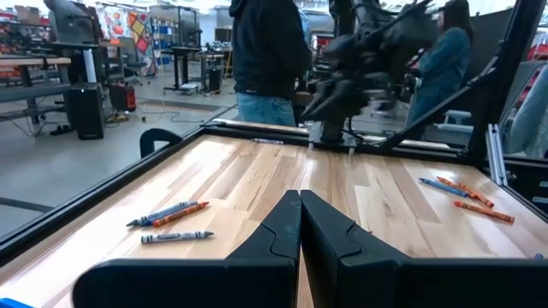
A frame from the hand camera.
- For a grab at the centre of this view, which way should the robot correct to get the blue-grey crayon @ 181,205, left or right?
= left
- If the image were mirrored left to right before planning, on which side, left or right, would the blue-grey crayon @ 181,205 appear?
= right
